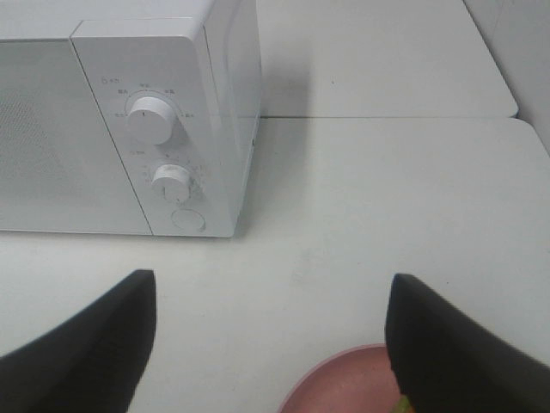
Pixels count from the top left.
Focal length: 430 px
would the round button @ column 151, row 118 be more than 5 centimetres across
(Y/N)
N
